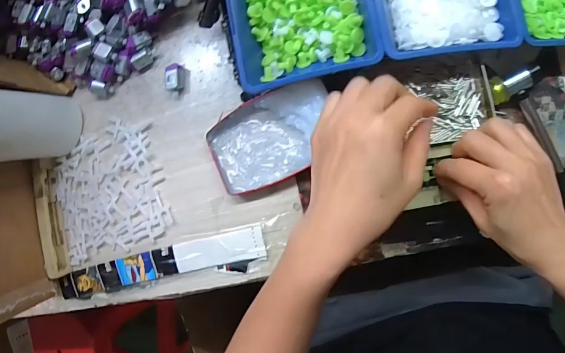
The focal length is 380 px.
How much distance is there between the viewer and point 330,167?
24.2cm

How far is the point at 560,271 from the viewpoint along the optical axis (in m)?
0.21

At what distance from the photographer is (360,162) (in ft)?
0.75

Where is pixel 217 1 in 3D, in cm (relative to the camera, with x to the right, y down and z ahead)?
(-7.3, -17.0, 33.8)

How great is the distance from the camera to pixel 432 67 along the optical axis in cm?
30.8

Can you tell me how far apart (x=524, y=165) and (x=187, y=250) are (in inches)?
12.59

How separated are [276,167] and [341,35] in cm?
13.3

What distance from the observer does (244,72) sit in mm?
319

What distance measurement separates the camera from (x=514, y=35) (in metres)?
0.26

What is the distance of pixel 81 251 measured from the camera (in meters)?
0.42

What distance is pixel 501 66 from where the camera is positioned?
12.02 inches

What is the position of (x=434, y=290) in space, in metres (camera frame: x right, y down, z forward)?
(0.172, 0.131, 0.393)

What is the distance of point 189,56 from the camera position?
1.236 ft

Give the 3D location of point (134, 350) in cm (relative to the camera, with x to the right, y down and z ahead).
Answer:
(-39.8, 40.5, 82.4)
